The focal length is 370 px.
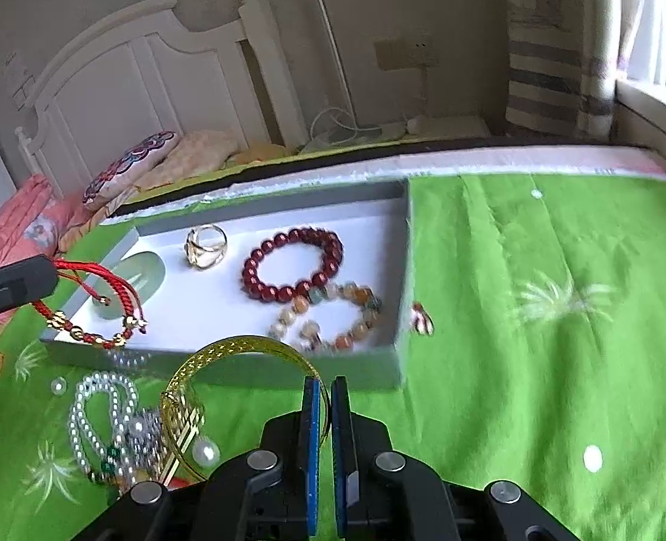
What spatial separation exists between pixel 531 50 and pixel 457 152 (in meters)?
0.431

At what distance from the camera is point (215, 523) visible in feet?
0.174

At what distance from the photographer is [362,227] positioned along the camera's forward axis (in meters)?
0.289

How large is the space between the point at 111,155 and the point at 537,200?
156.7 centimetres

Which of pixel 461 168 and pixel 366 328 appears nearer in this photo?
pixel 366 328

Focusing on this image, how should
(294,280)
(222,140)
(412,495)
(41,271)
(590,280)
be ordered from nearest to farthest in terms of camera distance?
(412,495) < (41,271) < (590,280) < (294,280) < (222,140)

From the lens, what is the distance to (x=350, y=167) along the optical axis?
0.406 m

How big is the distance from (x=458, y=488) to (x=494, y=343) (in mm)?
119

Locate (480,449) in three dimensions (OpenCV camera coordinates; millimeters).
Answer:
(62, 73, 131)

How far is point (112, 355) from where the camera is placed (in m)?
0.206

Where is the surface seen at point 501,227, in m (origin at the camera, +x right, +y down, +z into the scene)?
(0.124, -0.033, 0.251)

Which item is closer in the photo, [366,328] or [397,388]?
[397,388]

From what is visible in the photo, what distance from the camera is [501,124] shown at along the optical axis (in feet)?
3.030

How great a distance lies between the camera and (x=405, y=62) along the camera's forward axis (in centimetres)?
90.2

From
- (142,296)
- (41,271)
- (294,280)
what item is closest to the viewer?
(41,271)

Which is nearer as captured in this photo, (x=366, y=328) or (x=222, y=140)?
(x=366, y=328)

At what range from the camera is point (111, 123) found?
1.192 m

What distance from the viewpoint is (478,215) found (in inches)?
10.60

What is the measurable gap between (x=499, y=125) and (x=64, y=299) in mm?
1068

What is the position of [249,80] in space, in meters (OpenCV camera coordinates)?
(-0.251, -0.591, 1.007)

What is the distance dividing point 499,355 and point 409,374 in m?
0.047

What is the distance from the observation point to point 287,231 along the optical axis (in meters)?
0.314
